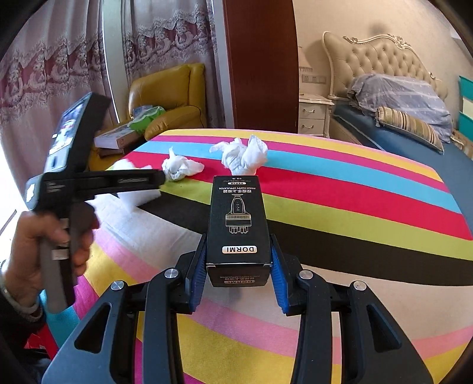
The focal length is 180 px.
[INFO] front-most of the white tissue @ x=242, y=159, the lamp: white tissue
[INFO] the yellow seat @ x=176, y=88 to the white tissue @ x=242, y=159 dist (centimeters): 153.3
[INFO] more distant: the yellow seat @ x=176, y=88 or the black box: yellow seat
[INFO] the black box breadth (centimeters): 3.6
